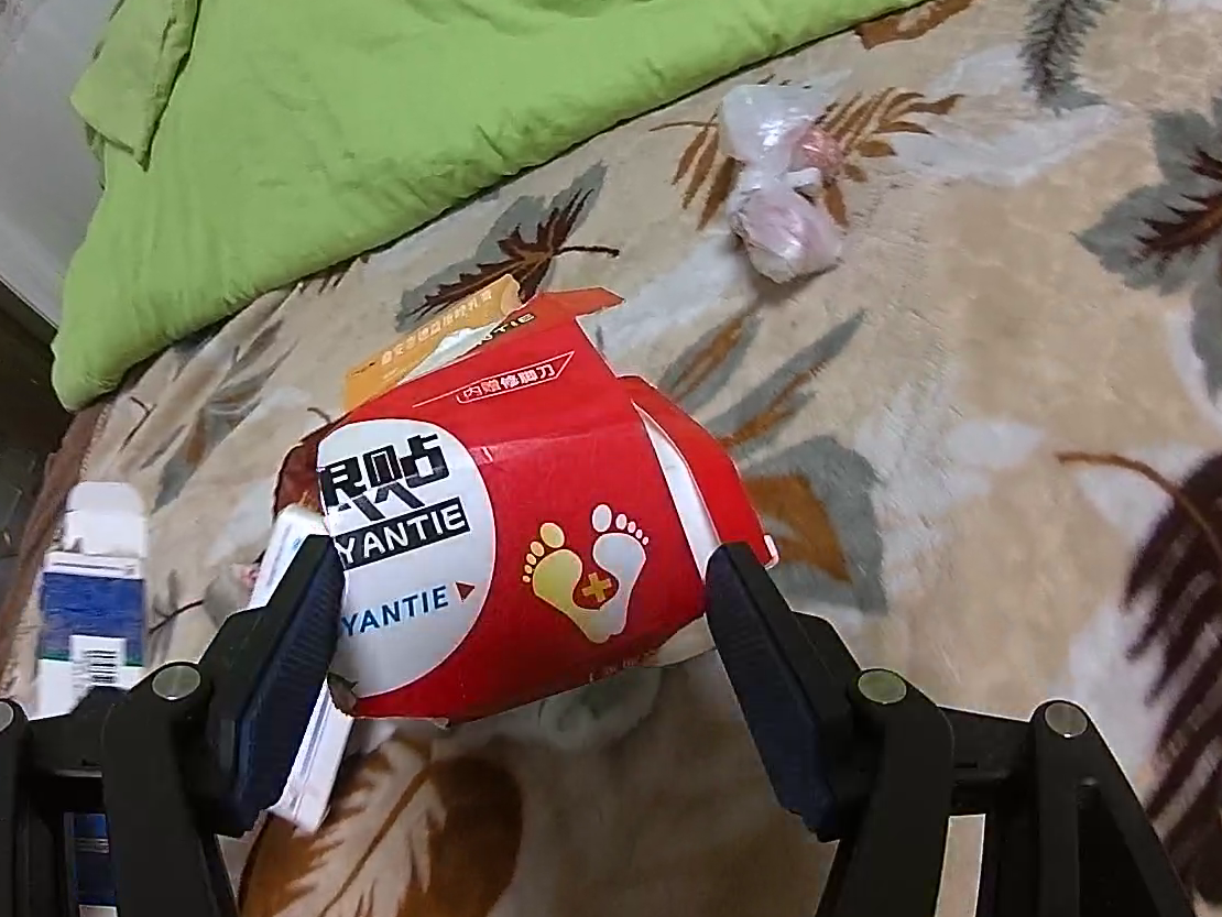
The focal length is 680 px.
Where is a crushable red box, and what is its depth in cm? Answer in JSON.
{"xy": [526, 517], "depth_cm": 11.5}
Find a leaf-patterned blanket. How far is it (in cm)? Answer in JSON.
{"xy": [1083, 428], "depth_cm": 14.7}
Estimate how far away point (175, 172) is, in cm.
53.0
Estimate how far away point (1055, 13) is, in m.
0.246
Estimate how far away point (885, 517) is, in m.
0.174
